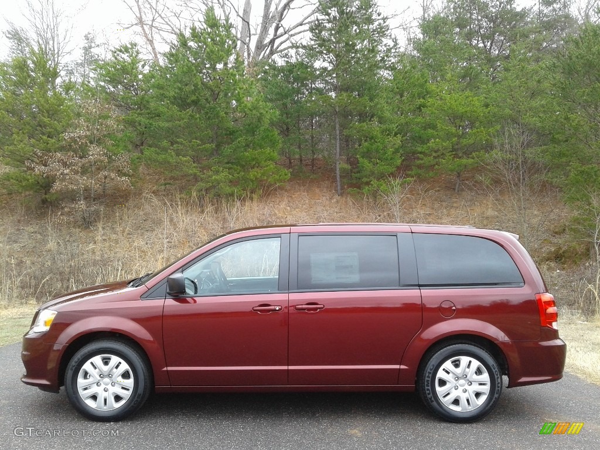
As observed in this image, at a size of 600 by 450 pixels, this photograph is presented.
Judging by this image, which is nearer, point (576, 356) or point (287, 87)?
point (576, 356)

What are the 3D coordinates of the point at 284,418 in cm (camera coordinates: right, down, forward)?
(-14, 173, 423)

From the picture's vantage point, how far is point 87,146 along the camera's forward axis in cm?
2058

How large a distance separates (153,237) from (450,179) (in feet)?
48.4

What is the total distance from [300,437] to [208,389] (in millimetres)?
933

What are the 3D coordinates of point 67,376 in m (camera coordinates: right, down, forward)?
(-2.02, 1.32, 4.12)

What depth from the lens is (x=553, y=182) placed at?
19.0m

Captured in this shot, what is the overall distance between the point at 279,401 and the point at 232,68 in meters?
16.8

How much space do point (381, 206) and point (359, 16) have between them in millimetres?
8519

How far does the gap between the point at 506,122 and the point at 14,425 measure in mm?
20429

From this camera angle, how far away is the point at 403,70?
22.2 m

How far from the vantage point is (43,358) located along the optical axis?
4188 millimetres

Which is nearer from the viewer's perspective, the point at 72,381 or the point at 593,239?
the point at 72,381

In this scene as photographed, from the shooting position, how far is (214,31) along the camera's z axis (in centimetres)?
1897

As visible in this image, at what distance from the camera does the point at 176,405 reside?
4582mm

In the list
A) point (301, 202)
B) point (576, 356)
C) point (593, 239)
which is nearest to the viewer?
point (576, 356)

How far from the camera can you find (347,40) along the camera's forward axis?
2012cm

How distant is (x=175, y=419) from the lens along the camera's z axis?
420 centimetres

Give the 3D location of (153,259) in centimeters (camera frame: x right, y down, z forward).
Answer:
(-528, 125, 1705)

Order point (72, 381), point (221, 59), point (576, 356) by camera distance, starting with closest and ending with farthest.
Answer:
point (72, 381) < point (576, 356) < point (221, 59)

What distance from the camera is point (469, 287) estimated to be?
424cm

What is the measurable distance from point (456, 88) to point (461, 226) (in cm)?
1903

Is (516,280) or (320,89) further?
(320,89)
